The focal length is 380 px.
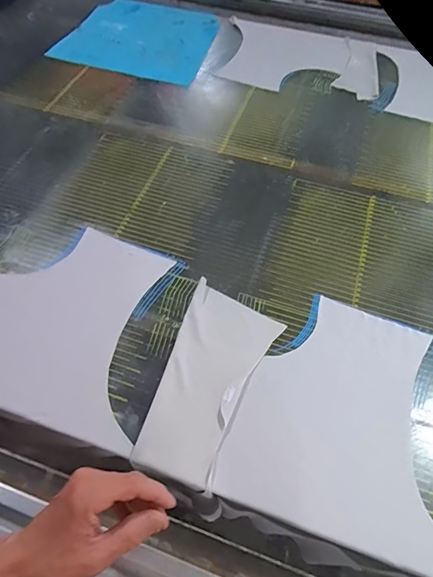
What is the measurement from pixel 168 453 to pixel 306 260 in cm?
35.5

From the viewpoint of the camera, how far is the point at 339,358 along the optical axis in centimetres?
52.5

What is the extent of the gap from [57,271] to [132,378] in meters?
0.224

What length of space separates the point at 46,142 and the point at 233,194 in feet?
1.321

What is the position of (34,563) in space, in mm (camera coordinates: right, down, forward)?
(-142, 214, 293)

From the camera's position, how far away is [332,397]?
50.4 cm

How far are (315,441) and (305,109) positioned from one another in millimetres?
687

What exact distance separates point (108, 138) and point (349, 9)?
829 millimetres

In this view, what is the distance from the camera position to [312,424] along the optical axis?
0.488m

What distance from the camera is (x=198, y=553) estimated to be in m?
0.408

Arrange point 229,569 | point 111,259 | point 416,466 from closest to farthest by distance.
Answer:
1. point 229,569
2. point 416,466
3. point 111,259

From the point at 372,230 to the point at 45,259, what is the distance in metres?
0.544

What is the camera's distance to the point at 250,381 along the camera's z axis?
498mm

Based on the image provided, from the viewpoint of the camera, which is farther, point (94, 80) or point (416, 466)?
point (94, 80)

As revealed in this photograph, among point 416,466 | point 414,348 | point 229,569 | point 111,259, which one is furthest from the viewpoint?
point 111,259

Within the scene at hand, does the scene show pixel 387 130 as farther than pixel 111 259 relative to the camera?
Yes

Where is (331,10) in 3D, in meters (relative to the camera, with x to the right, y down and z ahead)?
(0.327, -0.795, 1.076)

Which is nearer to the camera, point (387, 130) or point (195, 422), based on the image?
point (195, 422)

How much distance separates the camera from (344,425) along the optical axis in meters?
0.486

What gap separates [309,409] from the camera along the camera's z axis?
496 millimetres

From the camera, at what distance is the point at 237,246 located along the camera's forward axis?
624 mm

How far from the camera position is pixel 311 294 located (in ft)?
1.882

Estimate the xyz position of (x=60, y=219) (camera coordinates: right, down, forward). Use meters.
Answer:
(-0.266, -0.117, 0.641)
